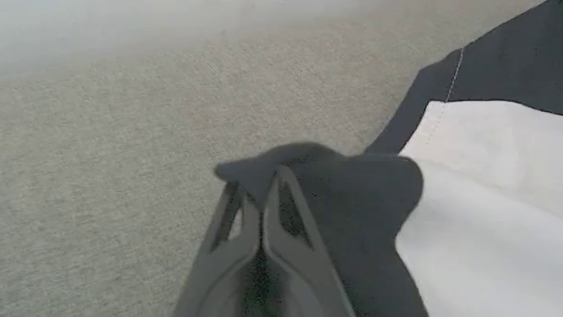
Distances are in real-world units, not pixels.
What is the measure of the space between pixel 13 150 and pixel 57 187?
0.109ft

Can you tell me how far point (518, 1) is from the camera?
41.9cm

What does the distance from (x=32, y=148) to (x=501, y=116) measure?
0.25 meters

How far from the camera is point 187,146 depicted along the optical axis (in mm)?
233

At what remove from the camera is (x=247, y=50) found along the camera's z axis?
0.30 metres

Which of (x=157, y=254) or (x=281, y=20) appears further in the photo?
(x=281, y=20)

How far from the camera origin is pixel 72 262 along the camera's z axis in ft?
0.61

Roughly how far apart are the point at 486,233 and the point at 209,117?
14.7 cm

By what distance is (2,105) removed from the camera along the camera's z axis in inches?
9.24

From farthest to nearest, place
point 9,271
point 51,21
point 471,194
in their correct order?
1. point 51,21
2. point 471,194
3. point 9,271

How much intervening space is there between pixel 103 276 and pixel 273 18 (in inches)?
13.45

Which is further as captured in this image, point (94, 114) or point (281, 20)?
point (281, 20)

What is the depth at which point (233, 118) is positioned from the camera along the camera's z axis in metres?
0.25

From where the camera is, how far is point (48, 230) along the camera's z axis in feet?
0.63

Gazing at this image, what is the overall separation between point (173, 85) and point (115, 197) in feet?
0.27

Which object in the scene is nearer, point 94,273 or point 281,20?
point 94,273

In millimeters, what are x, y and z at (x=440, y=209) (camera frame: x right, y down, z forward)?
(70, 22, 207)

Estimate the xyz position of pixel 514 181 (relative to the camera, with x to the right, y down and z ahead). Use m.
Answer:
(0.117, 0.011, 0.234)

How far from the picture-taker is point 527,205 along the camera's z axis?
8.38 inches

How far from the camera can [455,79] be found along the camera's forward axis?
0.889 feet

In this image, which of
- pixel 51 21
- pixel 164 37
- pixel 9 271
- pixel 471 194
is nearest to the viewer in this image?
pixel 9 271

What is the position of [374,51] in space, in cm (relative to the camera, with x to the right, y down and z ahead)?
(6.5, -7.5, 32.0)

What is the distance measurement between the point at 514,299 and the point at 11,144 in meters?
0.23
